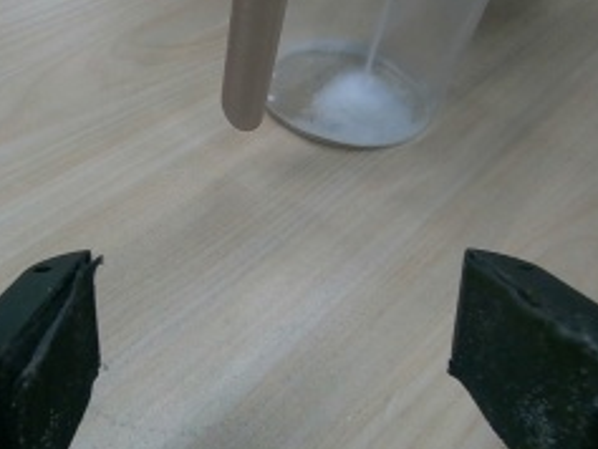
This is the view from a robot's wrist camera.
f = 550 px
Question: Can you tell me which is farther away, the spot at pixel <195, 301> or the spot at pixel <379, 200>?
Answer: spot at pixel <379, 200>

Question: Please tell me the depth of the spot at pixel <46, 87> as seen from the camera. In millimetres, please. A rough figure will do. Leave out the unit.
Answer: 215

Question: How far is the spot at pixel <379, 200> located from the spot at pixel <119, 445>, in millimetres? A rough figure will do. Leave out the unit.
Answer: 122

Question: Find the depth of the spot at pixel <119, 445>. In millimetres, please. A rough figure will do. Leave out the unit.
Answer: 131

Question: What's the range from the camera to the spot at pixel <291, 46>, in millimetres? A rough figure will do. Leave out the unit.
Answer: 192

